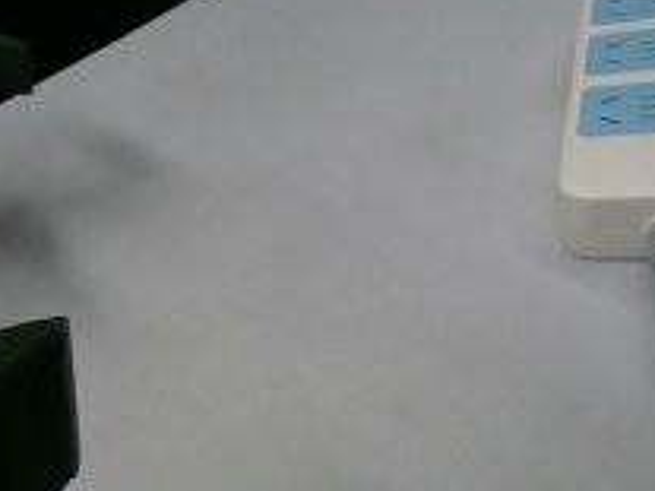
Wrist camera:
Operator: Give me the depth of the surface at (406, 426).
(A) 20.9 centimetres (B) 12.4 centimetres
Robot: A
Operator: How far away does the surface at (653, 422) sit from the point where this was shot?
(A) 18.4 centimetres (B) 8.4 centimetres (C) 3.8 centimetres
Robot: A
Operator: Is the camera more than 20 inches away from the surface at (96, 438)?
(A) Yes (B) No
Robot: B
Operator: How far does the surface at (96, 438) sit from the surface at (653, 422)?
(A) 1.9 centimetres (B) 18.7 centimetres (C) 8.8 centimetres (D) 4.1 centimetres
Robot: B
